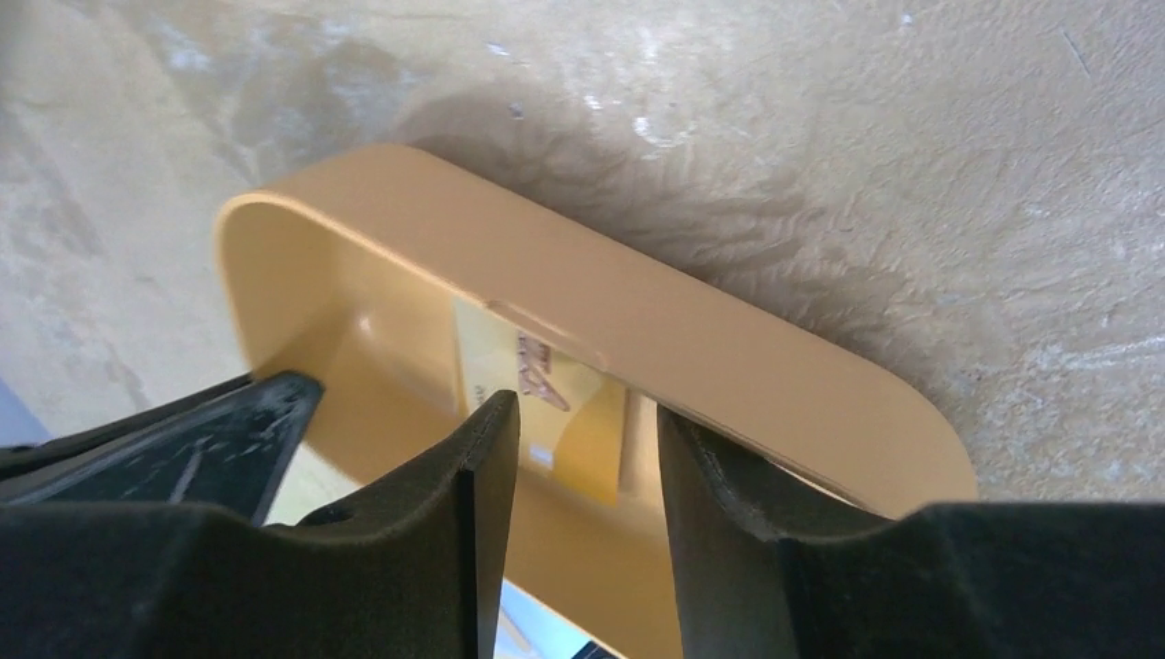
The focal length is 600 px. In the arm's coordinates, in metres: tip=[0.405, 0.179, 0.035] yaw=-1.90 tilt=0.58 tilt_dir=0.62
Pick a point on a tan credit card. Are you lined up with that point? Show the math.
Tan credit card: pixel (572, 401)
Going straight down, the gripper lands at: (608, 375)
Offset right in the image ≈ -0.011 m
Offset up in the image ≈ -0.013 m
Image right, in the arm's axes = (cos(yaw), sin(yaw)) = (cos(-1.90), sin(-1.90)) = (-0.323, -0.946)
Image up, in the arm's axes = (-sin(yaw), cos(yaw)) = (0.946, -0.323)
Move = offset right * image right + offset up * image up = -0.011 * (-0.323, -0.946) + (-0.013) * (0.946, -0.323) = (-0.009, 0.015) m
Goal = tip + move = (0.405, 0.179) + (-0.009, 0.015) = (0.396, 0.194) m
Distance to move = sqrt((-0.009)^2 + 0.015^2) = 0.017 m
Lined up (within 0.02 m)? 0.017 < 0.02, so yes
